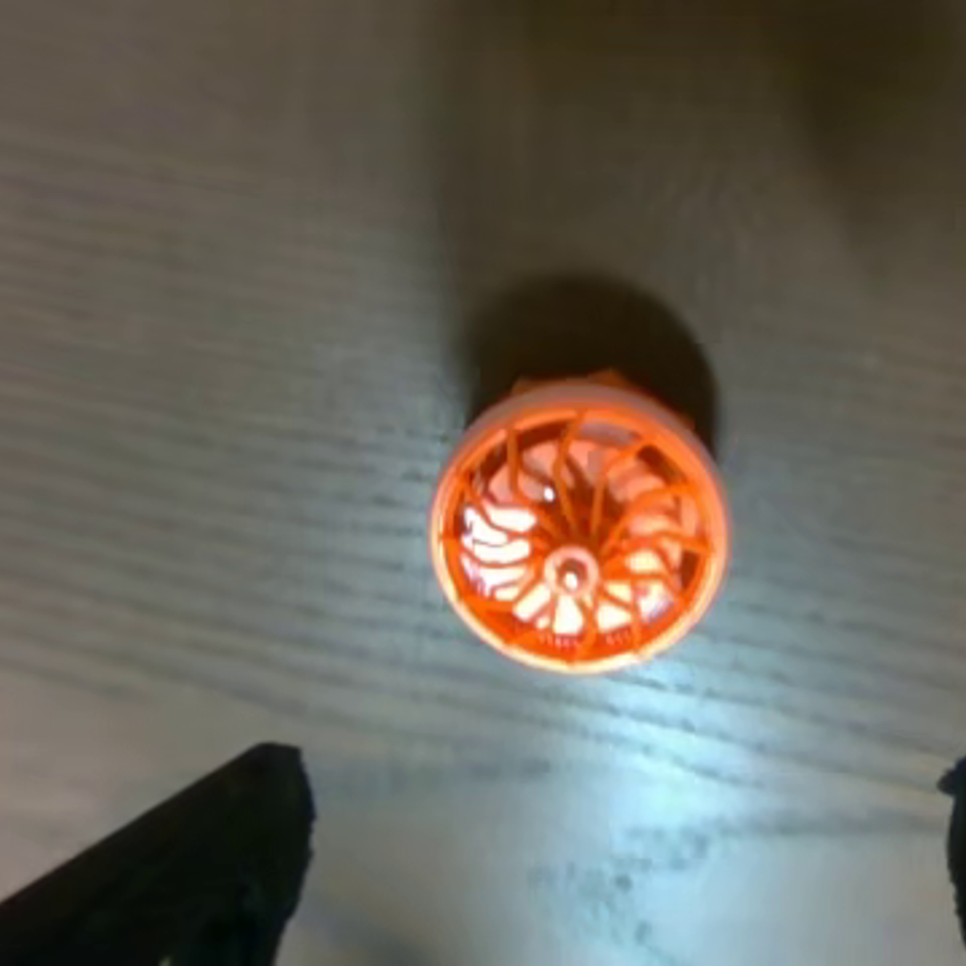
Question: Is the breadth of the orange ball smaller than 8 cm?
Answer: yes

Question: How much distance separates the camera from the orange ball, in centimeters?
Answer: about 14.3 cm

